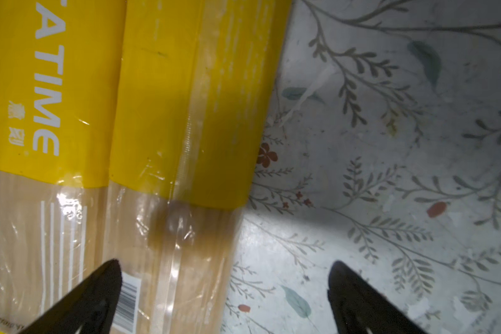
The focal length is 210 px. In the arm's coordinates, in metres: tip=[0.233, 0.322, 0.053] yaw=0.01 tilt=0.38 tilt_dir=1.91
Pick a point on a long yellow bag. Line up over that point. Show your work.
Long yellow bag: pixel (53, 27)
Going straight down, the gripper lands at: (232, 250)
Offset right in the image ≈ -0.087 m
Offset up in the image ≈ 0.106 m
Image right, in the arm's axes = (cos(yaw), sin(yaw)) = (cos(0.01), sin(0.01)) = (1.000, 0.010)
Image up, in the arm's axes = (-sin(yaw), cos(yaw)) = (-0.010, 1.000)
Move = offset right × image right + offset up × image up = -0.087 × (1.000, 0.010) + 0.106 × (-0.010, 1.000) = (-0.088, 0.105) m
Goal = tip + move = (0.233, 0.322) + (-0.088, 0.105) = (0.145, 0.427) m
Distance to move = √((-0.088)² + 0.105²) = 0.137 m
Lined up already (within 0.02 m)? 0.137 ≥ 0.02, so no
